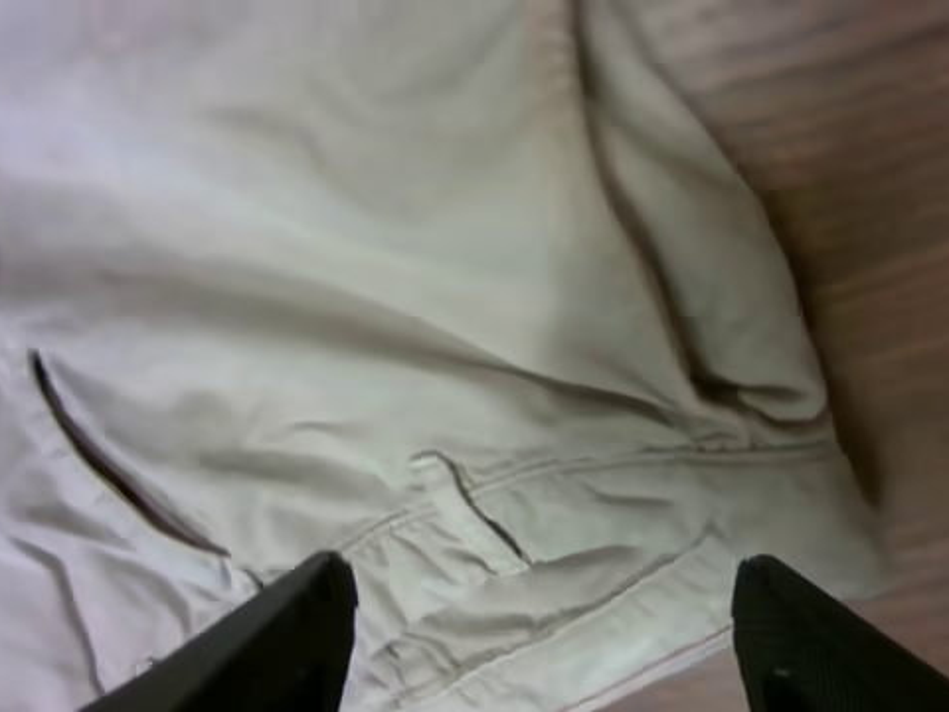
How far do I shift left or right to line up with the slit pocket at (115, 475)? A rough figure will do. Reply in plain English. Answer: Just about 167 mm left.
From the tips of the fingers, how far forward along the approach axis is the slit pocket at (115, 475)? A rough figure will do. Reply in plain English. Answer: Estimated 132 mm.
